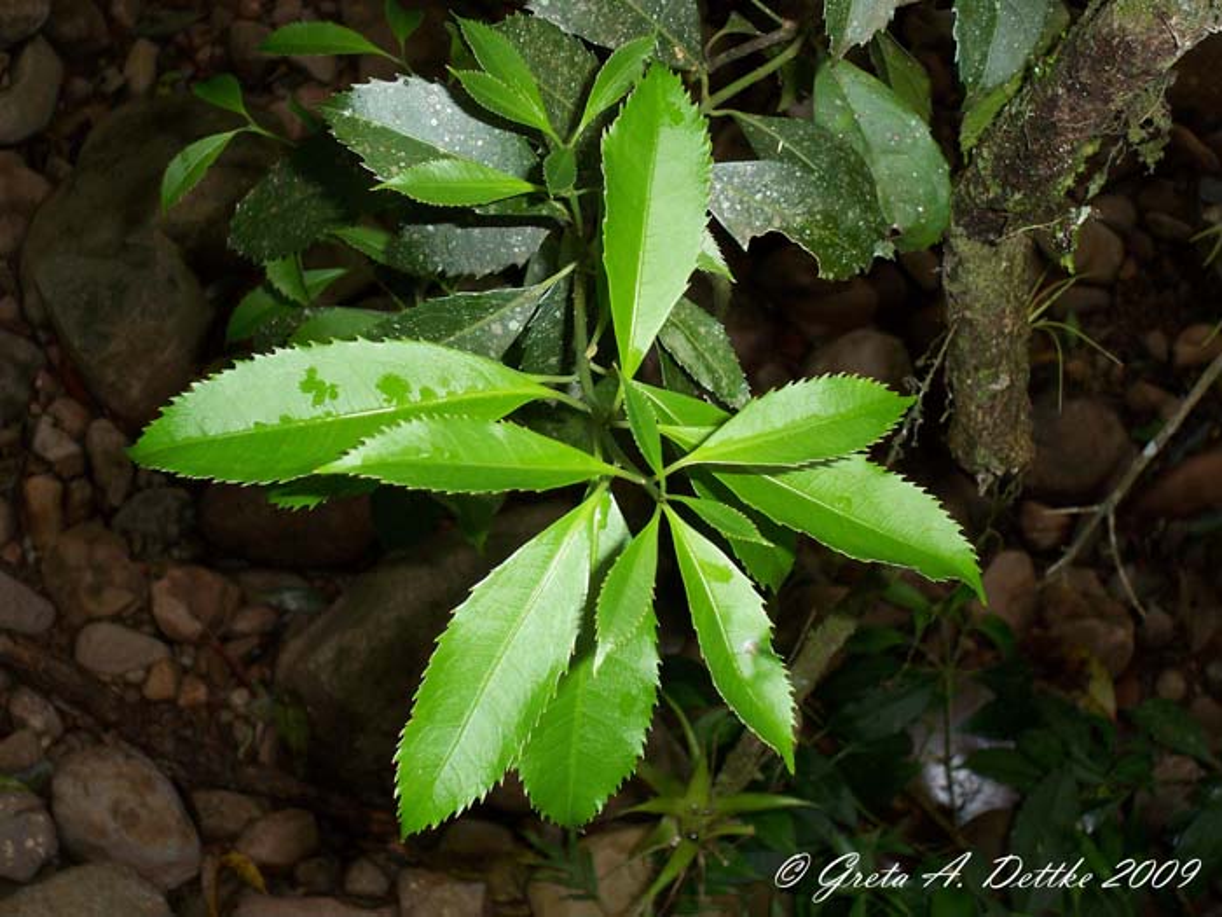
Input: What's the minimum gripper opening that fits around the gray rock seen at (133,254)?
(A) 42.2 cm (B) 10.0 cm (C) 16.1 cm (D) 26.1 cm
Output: B
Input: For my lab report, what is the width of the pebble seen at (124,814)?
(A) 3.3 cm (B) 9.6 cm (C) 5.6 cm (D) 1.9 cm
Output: C
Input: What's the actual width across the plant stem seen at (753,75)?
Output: 0.4 cm
